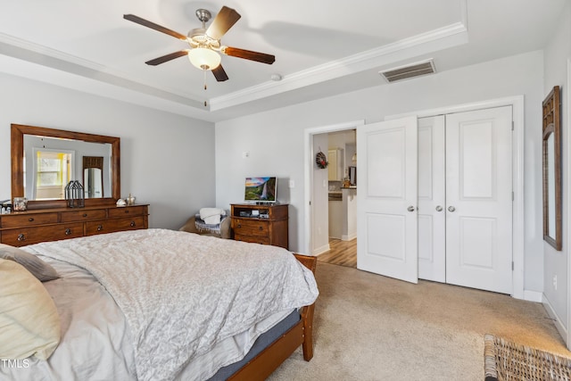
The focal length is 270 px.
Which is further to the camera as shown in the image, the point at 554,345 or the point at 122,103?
the point at 122,103

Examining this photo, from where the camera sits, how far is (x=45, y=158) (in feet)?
11.0

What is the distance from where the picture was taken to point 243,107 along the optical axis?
14.7 feet

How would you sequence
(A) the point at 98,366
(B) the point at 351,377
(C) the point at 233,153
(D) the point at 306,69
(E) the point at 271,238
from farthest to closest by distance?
(C) the point at 233,153 > (E) the point at 271,238 > (D) the point at 306,69 > (B) the point at 351,377 > (A) the point at 98,366

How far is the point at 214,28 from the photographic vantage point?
206 centimetres

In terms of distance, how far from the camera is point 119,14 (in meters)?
2.38

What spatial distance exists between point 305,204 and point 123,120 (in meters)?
3.01

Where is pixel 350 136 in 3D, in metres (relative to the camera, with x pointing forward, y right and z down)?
(6.56, 1.54, -1.28)

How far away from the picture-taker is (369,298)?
9.52 feet

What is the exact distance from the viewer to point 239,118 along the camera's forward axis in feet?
16.8

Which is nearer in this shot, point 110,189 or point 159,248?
point 159,248

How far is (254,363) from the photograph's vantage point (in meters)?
1.45

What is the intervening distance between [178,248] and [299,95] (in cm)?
282

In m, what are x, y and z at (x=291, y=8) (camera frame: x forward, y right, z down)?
(2.30, 0.05, -1.52)

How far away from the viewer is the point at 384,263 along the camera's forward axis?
3.57 metres

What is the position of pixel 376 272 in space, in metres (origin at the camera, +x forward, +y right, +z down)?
(3.65, 1.20, 1.09)

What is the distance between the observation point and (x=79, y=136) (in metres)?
3.58

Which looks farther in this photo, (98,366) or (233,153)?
(233,153)

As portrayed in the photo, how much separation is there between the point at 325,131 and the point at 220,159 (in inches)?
89.3

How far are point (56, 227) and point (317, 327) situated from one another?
300 cm

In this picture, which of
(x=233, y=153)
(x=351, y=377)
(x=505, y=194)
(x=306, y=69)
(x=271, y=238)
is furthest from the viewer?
(x=233, y=153)

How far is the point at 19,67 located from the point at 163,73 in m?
1.42

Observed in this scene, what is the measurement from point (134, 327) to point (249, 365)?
70 cm
